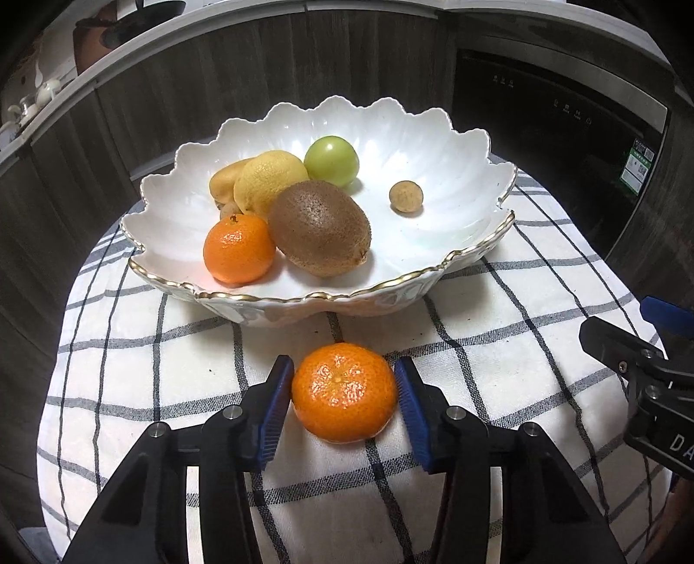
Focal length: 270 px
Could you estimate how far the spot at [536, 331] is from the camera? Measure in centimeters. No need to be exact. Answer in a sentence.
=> The z-distance from the camera to the spot at [536, 331] is 14 centimeters.
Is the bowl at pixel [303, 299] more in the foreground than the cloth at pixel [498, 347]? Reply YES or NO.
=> YES
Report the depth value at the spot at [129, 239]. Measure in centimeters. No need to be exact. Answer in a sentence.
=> The spot at [129, 239] has a depth from the camera of 12 centimeters.
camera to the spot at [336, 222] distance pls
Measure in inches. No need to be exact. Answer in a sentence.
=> In this image, the depth of the spot at [336, 222] is roughly 5 inches.
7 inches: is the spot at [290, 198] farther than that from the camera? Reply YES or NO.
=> NO
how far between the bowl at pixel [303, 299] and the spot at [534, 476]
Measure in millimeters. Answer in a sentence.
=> Measured point to point, the bowl at pixel [303, 299] and the spot at [534, 476] are 92 millimeters apart.
